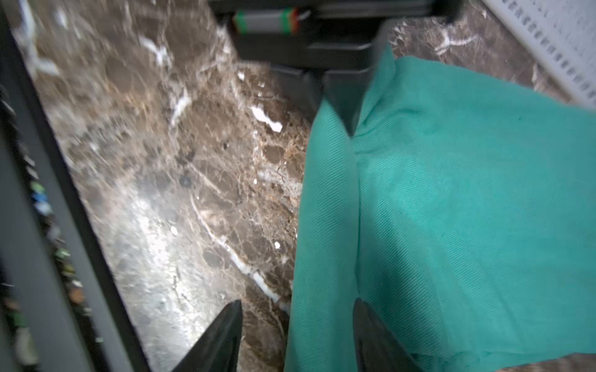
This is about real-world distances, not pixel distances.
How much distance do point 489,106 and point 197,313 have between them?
0.286m

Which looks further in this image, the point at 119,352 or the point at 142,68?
the point at 142,68

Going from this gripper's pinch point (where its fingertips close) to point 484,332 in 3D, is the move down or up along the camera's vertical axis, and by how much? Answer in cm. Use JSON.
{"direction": "down", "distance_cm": 4.4}

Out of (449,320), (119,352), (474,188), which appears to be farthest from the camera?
(474,188)

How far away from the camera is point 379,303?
0.147 m

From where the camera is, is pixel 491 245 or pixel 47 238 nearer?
pixel 47 238

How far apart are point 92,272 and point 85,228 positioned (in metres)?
0.027

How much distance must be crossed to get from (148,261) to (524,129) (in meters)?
0.322

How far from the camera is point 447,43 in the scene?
0.745ft

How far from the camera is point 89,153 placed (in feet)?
0.468

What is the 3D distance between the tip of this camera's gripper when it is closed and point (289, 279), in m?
0.055

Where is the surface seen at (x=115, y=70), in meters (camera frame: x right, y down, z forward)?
(-0.135, -0.084, 0.158)

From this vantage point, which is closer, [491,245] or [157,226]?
[157,226]

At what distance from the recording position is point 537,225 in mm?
169

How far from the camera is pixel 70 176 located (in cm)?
13.9

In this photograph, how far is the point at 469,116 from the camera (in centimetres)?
18.6

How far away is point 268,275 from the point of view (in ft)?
0.482

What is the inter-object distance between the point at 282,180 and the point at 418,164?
0.109 meters

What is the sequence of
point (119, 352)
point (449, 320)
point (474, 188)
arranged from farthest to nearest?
1. point (474, 188)
2. point (449, 320)
3. point (119, 352)

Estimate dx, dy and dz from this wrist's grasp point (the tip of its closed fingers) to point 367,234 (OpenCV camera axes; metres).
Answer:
(0.053, -0.019, 0.060)

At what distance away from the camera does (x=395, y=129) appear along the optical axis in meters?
0.175

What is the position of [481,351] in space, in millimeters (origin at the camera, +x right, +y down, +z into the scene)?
(131, 106, 146)

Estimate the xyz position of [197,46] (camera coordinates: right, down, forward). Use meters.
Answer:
(-0.083, -0.113, 0.177)

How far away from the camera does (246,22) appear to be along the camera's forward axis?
8.7cm

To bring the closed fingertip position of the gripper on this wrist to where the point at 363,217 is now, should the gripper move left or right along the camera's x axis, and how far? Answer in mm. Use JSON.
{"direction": "right", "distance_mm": 51}

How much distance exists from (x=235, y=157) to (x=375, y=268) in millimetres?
130

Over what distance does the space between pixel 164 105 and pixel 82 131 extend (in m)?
0.054
